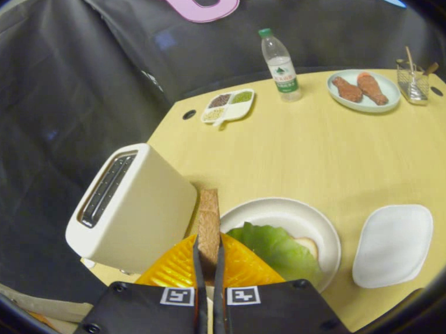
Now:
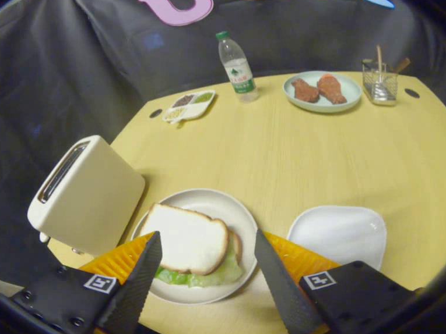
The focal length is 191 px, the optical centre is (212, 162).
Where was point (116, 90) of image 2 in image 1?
[140, 92]
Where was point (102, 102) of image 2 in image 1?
[126, 104]
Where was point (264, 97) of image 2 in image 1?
[308, 96]
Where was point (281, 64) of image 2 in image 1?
[313, 62]
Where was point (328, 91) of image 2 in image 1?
[370, 90]
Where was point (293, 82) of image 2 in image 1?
[334, 80]
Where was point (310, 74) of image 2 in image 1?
[347, 72]
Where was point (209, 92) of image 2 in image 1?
[246, 91]
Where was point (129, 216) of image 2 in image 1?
[185, 227]
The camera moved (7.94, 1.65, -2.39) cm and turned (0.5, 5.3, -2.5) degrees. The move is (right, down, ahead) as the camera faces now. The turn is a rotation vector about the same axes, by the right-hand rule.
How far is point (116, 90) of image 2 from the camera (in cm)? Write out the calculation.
Match in image 1: (140, 92)
Lens distortion: too large to triangulate
Depth ≈ 79.6 cm
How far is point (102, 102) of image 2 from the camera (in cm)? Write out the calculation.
Match in image 1: (126, 104)
Lens distortion: too large to triangulate
Depth ≈ 76.2 cm
